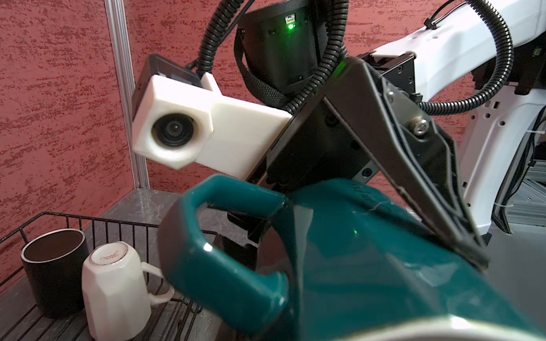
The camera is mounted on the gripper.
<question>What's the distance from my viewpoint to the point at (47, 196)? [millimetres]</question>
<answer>523mm.</answer>
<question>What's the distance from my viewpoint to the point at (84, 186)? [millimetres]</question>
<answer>619mm.</answer>
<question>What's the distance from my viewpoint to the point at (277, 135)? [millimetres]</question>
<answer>159mm.</answer>
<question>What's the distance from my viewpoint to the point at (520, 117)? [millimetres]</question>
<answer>339mm.</answer>
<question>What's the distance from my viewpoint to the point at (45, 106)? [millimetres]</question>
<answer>501mm.</answer>
